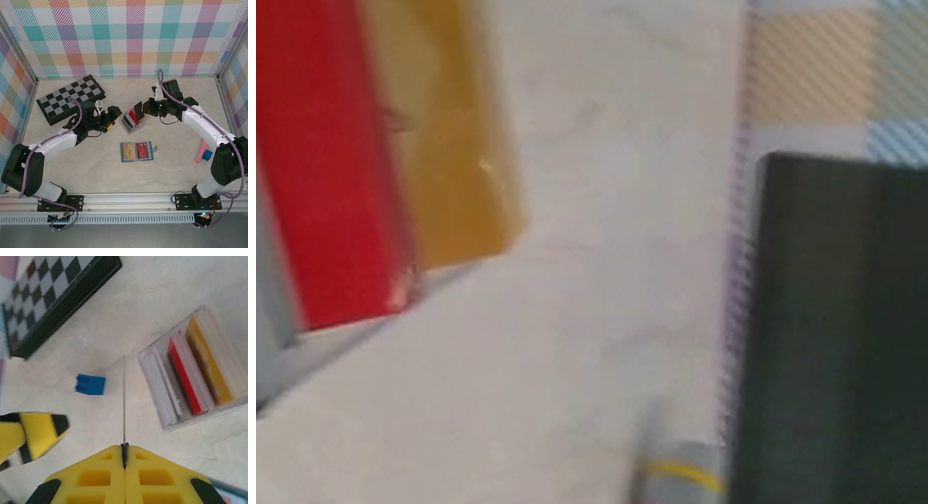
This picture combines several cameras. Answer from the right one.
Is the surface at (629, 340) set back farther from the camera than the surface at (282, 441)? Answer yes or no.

yes

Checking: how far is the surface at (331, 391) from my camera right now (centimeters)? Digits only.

30.6

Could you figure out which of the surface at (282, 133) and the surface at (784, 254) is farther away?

surface at (282, 133)

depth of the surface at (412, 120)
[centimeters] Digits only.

22.9

